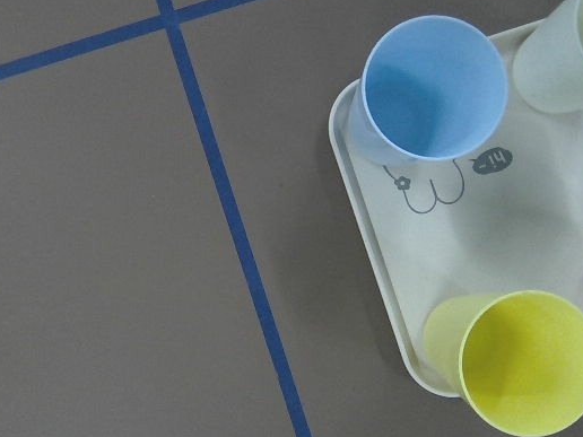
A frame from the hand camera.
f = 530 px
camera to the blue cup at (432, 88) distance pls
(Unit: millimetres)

approx. 337 millimetres

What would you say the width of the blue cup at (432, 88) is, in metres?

approx. 0.080 metres

